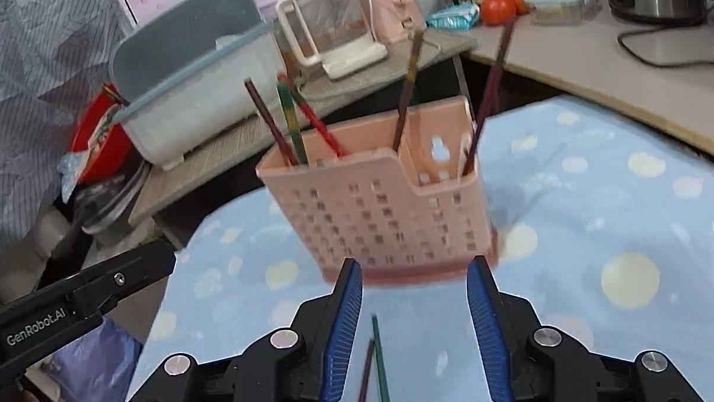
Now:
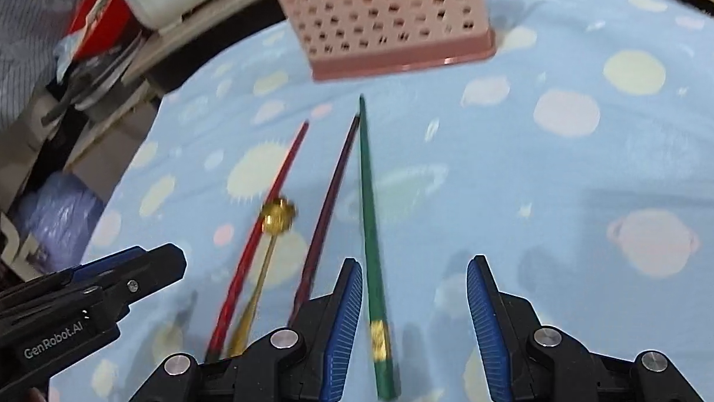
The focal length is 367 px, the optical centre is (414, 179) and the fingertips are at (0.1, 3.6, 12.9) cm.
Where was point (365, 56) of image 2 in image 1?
[373, 270]
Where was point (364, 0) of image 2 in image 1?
[369, 228]
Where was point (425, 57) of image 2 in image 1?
[432, 272]
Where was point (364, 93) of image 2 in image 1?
[376, 312]
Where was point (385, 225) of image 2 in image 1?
out of view
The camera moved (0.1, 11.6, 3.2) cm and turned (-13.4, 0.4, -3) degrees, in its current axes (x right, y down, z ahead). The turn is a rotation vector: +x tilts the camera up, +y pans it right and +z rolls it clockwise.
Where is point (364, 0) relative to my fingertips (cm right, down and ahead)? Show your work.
Same point in image 1: (369, 228)
Lens distortion: too large to triangulate
Depth by eye ≈ 27.9 cm
Right of the camera ≈ -4.2 cm
Down from the camera ≈ -15.0 cm
From the fingertips = (right, down, depth) - fingertips = (-4.2, -15.0, 27.9) - (0.1, 3.6, 12.9) = (-4.3, -18.6, 15.0) cm
Between the fingers? no
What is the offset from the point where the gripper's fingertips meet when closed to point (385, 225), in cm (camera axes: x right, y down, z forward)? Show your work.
Same point in image 1: out of view, so can't triangulate
Depth by eye ≈ 21.3 cm
Right of the camera = (x - centre x) × depth / focal length = (385 - 414) × 21.3 / 367 = -1.7 cm
Down from the camera = (y - centre y) × depth / focal length = (225 - 179) × 21.3 / 367 = 2.7 cm
From the fingertips = (right, down, depth) - fingertips = (-1.7, 2.7, 21.3) - (0.1, 3.6, 12.9) = (-1.8, -0.9, 8.4) cm
Between the fingers? no
